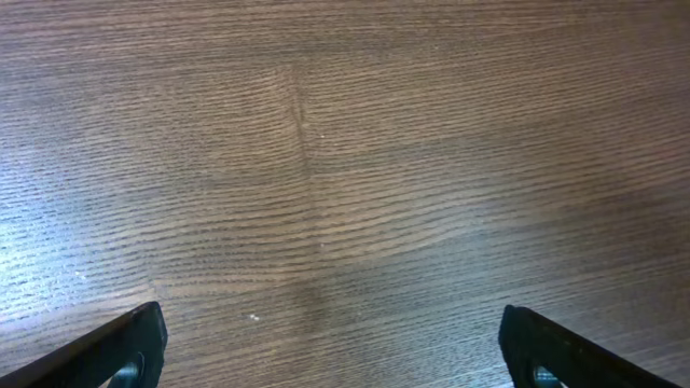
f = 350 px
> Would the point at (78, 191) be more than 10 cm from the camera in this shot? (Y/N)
Y
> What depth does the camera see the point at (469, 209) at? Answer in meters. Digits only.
0.182
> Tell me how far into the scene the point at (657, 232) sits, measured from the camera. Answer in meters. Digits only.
0.199
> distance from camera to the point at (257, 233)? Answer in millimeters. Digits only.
163
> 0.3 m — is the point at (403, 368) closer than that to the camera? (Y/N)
Y
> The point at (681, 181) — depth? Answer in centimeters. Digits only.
20.5
